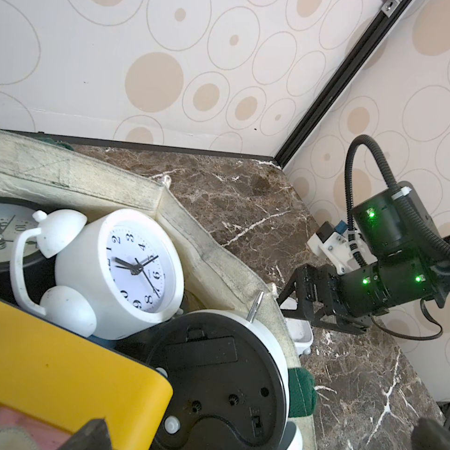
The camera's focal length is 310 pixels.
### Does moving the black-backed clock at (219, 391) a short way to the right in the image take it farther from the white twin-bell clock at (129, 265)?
Yes.

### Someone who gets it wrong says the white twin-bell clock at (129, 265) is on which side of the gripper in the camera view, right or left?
Right.

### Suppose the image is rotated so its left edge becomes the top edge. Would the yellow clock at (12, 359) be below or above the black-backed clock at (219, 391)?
Above.

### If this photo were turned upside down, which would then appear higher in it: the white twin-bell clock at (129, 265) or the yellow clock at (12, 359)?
The yellow clock.

